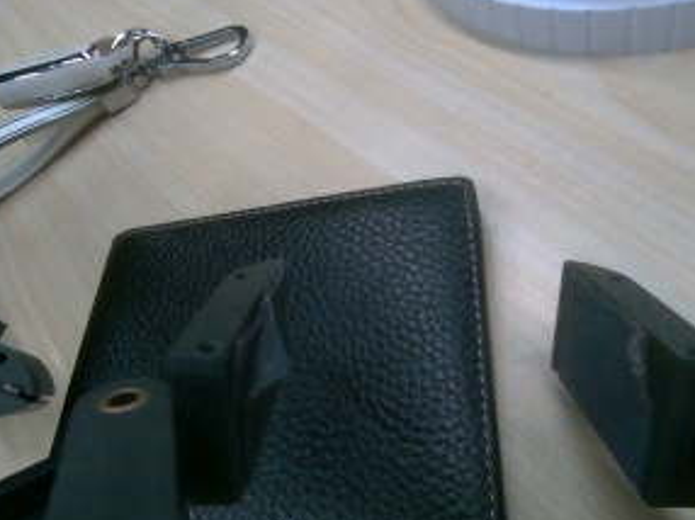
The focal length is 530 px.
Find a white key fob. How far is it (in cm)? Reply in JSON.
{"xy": [69, 74], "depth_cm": 21.4}
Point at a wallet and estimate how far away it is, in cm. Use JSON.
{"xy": [375, 482], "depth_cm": 10.6}
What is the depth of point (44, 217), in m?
0.210
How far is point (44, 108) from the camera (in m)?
0.219
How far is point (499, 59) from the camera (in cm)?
16.5
